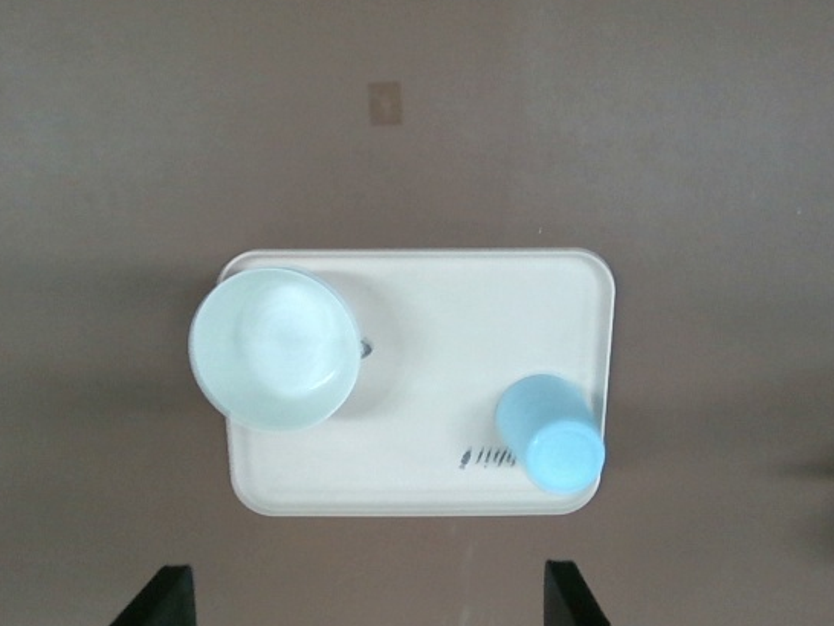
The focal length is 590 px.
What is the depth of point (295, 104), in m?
0.430
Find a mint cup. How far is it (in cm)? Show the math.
Location: (274, 339)
Edge pixels: (190, 348), (359, 348)
Span in pixels = 359 - 190 = 169 px
Physical span: about 12.0 cm
Distance from the camera = focal length * physical span / span in pixels = 590 * 12.0 / 169 = 41.9 cm
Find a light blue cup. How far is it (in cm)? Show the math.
Location: (546, 420)
Edge pixels: (515, 452), (591, 414)
Span in pixels = sqrt((591 - 515)^2 + (452 - 414)^2) = 85 px
Physical span: about 6.1 cm
Distance from the camera = focal length * physical span / span in pixels = 590 * 6.1 / 85 = 42.3 cm
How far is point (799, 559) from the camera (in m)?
0.523
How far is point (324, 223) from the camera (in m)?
0.450
